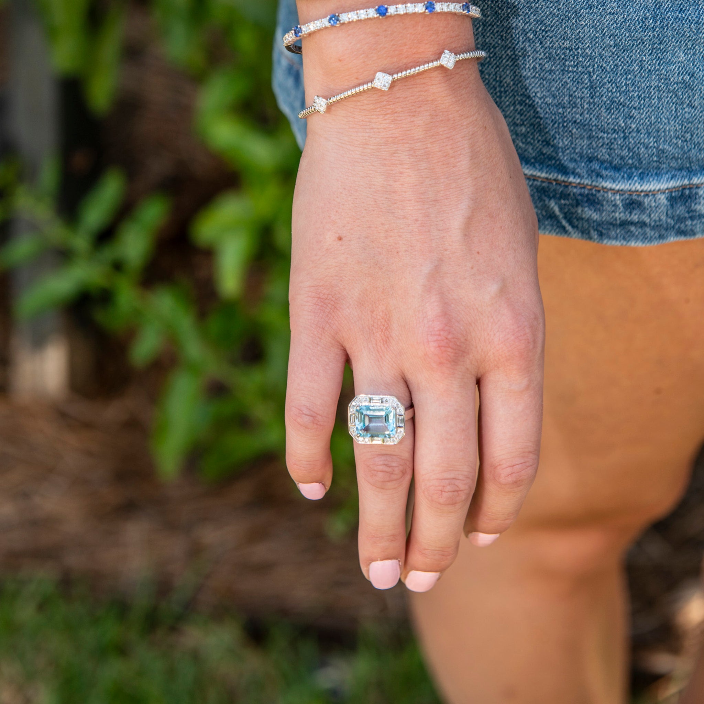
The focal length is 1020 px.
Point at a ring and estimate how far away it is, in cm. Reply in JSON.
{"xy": [378, 419], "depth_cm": 29.1}
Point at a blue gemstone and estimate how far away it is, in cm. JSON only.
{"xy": [376, 421], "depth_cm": 29.1}
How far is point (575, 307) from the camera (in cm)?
36.4
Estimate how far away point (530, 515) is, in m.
0.42
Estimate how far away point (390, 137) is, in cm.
29.2
